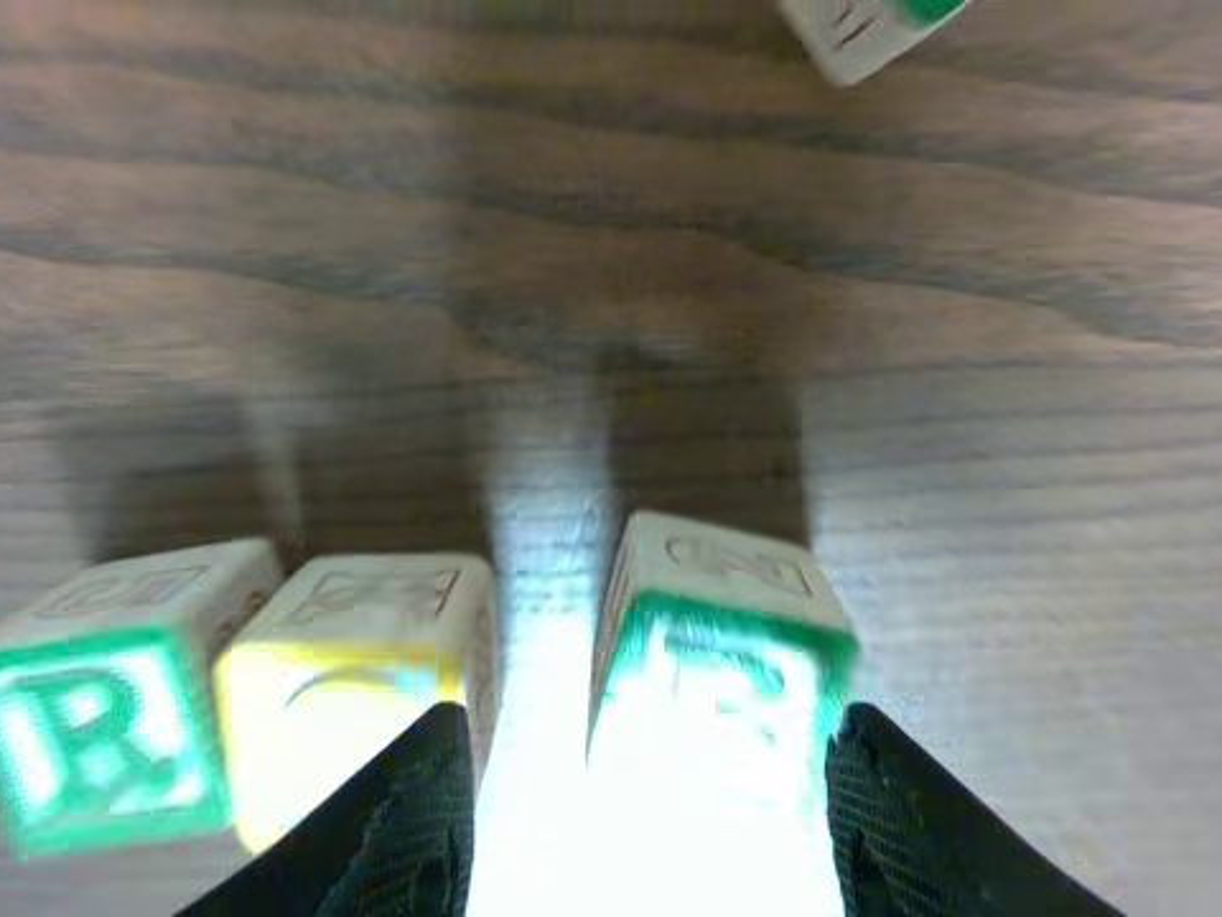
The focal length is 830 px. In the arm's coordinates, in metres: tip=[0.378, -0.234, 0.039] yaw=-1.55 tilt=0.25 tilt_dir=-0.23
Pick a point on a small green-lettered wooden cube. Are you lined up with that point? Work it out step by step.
Small green-lettered wooden cube: pixel (726, 648)
Spot straight below the gripper: (632, 707)
Offset right in the picture ≈ 0.012 m
Offset up in the picture ≈ 0.009 m
Picture right, in the arm's axes = (cos(yaw), sin(yaw)) = (cos(-1.55), sin(-1.55)) = (0.021, -1.000)
Picture up, in the arm's axes = (-sin(yaw), cos(yaw)) = (1.000, 0.021)
Move = offset right × picture right + offset up × picture up = 0.012 × (0.021, -1.000) + 0.009 × (1.000, 0.021) = (0.009, -0.012) m
Target = tip + move = (0.378, -0.234) + (0.009, -0.012) = (0.387, -0.246) m
Length of the move = √(0.009² + (-0.012)²) = 0.015 m
Lined up (within 0.02 m)? 0.015 < 0.02, so yes
